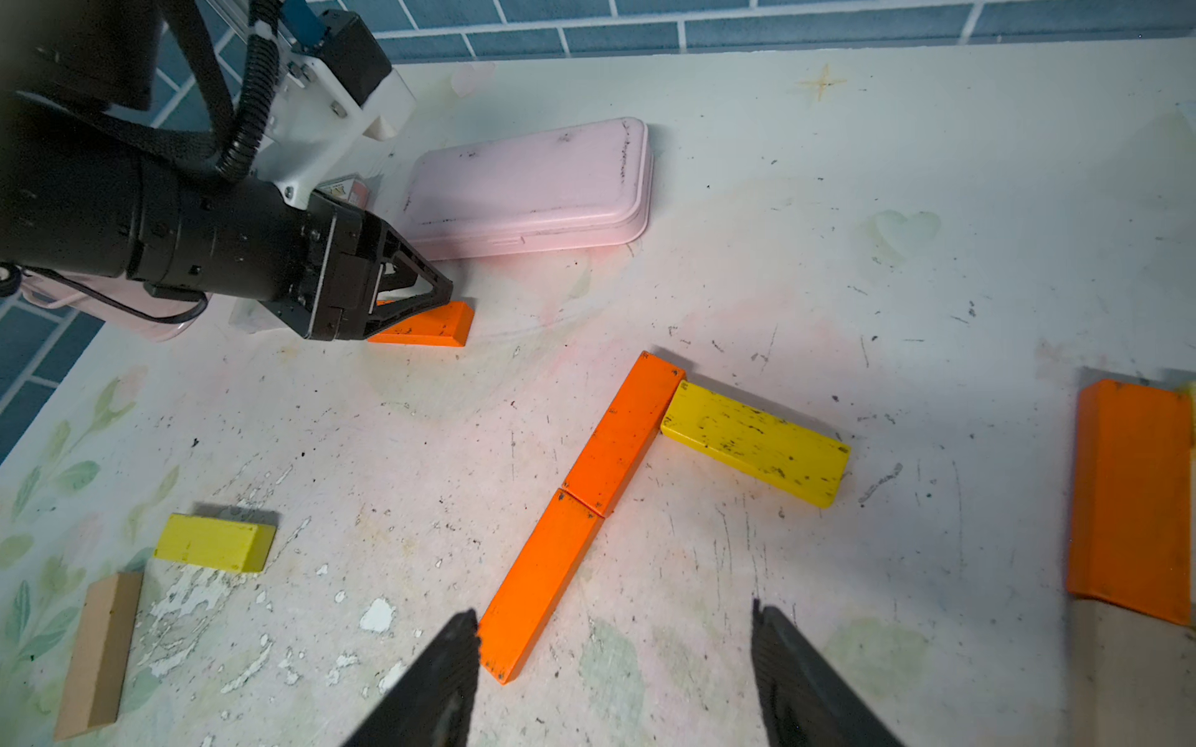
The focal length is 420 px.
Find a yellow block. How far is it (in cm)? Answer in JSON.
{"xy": [778, 452], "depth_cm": 21.2}
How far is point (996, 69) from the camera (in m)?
0.274
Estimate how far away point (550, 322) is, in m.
0.299
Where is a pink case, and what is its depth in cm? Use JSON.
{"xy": [545, 190], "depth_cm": 29.8}
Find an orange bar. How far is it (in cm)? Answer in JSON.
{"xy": [537, 579], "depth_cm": 22.1}
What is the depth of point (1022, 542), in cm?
18.5
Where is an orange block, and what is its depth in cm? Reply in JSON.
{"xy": [628, 426], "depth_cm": 23.8}
